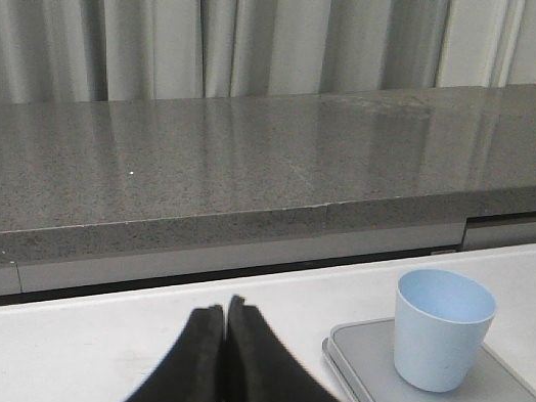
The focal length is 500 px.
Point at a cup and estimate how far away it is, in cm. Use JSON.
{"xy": [444, 309], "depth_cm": 42.9}
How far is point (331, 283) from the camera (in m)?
0.636
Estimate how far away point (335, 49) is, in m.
1.225
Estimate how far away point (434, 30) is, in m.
1.220
